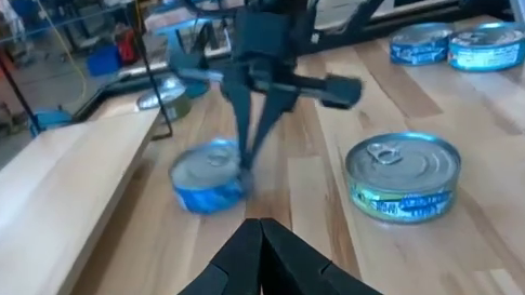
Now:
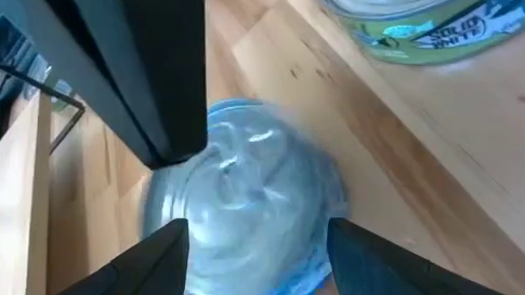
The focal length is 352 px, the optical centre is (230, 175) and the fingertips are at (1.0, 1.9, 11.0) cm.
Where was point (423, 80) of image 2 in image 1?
[367, 223]
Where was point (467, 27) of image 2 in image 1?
[390, 207]
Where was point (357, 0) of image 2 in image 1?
[362, 174]
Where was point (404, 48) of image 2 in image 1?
[366, 202]
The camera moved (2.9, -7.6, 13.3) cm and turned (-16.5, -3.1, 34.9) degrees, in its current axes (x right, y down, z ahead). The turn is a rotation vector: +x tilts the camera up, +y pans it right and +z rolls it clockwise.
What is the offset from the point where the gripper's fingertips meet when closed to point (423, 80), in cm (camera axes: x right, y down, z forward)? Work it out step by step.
In image 1: (367, 223)
Lens distortion: small
Without the rotation = (367, 223) rotated by (16.5, 3.1, -34.9) degrees = (366, 28)
Parallax in x = 366 - 423 = -57 px
Pixels from centre = 366 - 230 = 136 px
Depth = (focal length * move right - pixels from centre * move ahead) / parallax = (352 * 2.9 - 136 * 13.3) / (-57) = (1020.8 - 1808.8) / (-57) = -788 / (-57) = 13.8 cm
Right of the camera = (x - centre x) * depth / focal length = (423 - 230) * 13.8 / 352 = 7.6 cm
Down from the camera = (y - centre y) * depth / focal length = (80 - 175) * 13.8 / 352 = -3.7 cm
Offset = (right, down, depth) - fingertips = (7.6, -3.7, 13.8) - (1.0, 1.9, 11.0) = (6.6, -5.6, 2.8) cm
Between the fingers? no
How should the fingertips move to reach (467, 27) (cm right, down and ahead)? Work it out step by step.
In image 1: (390, 207)
Lens distortion: small
Without the rotation = (390, 207) rotated by (16.5, 3.1, -34.9) degrees = (379, -3)
Parallax in x = 379 - 467 = -88 px
Pixels from centre = 379 - 230 = 149 px
Depth = (focal length * move right - pixels from centre * move ahead) / parallax = (352 * 2.9 - 149 * 13.3) / (-88) = (1020.8 - 1981.7) / (-88) = -960.9 / (-88) = 10.9 cm
Right of the camera = (x - centre x) * depth / focal length = (467 - 230) * 10.9 / 352 = 7.3 cm
Down from the camera = (y - centre y) * depth / focal length = (27 - 175) * 10.9 / 352 = -4.6 cm
Offset = (right, down, depth) - fingertips = (7.3, -4.6, 10.9) - (1.0, 1.9, 11.0) = (6.3, -6.5, -0.1) cm
Between the fingers? no
